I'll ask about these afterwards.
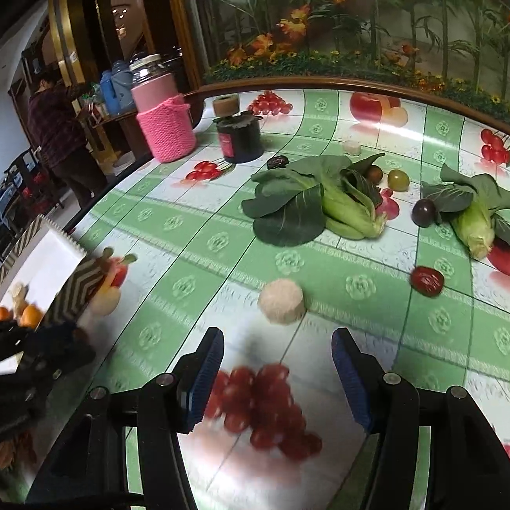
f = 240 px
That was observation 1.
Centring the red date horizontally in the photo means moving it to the left.
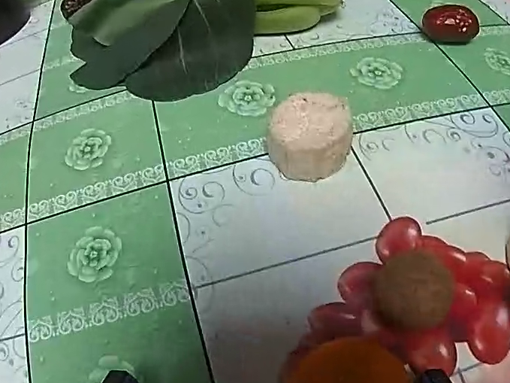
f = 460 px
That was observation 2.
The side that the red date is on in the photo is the right.
